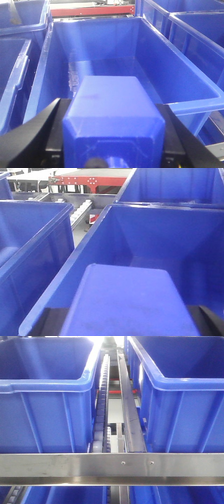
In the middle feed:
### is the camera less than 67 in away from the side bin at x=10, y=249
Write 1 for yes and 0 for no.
1

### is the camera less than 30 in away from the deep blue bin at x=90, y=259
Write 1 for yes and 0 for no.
1

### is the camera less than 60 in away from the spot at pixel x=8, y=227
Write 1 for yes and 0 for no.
1

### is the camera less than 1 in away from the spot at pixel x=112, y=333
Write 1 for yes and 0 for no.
0

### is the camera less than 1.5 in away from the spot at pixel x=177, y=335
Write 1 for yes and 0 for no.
0

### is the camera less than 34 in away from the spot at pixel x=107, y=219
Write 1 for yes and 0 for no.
1

